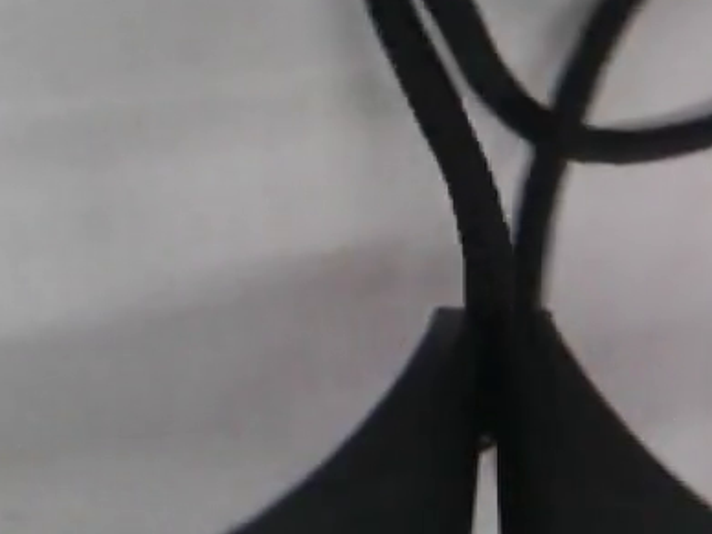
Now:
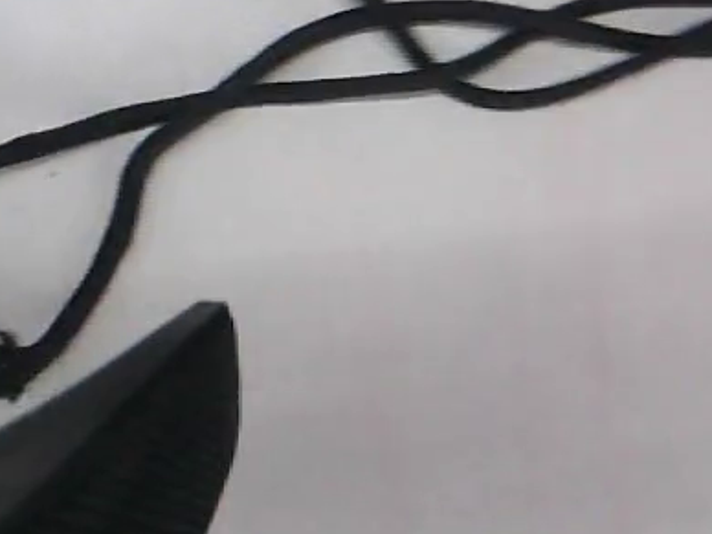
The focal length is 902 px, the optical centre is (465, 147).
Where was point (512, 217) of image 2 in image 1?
[634, 329]
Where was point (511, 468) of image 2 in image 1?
out of view
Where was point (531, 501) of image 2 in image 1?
out of view
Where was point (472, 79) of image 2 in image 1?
[588, 118]
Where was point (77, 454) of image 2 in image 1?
on the gripper
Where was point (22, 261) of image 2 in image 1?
out of view
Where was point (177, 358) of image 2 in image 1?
on the gripper
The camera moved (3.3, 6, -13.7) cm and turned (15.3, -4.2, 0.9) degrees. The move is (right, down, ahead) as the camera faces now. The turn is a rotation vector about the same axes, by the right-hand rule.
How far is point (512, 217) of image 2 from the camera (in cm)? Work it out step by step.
Same point in image 1: (634, 329)
Lens distortion: small
With the camera's turn undone = (634, 329) rotated by (-15.3, 4.2, -0.9) degrees = (729, 603)
Shift in y = 603 - 217 = 386 px
Pixels from centre = 603 - 147 = 456 px
Depth = (focal length · move down - pixels from centre · move ahead) / shift = (902 · 6 - 456 · (-13.7)) / 386 = (5412 - (-6247.2)) / 386 = 11659.2 / 386 = 30.2 cm
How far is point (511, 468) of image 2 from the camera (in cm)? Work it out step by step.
Same point in image 1: out of view, so can't triangulate
Depth ≈ 30.7 cm
